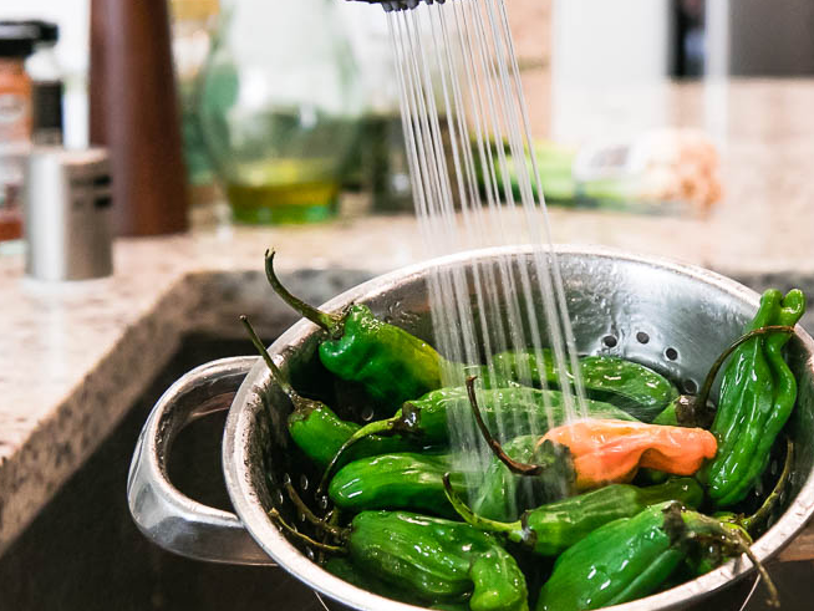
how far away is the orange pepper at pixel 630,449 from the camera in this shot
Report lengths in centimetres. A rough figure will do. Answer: 66 cm
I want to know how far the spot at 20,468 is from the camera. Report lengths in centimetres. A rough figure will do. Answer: 75 cm
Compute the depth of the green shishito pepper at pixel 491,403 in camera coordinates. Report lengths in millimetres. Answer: 691 mm
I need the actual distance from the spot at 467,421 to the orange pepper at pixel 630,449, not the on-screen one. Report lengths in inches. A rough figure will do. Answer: 2 in
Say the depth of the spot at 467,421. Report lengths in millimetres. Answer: 692 mm
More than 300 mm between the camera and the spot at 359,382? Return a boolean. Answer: true
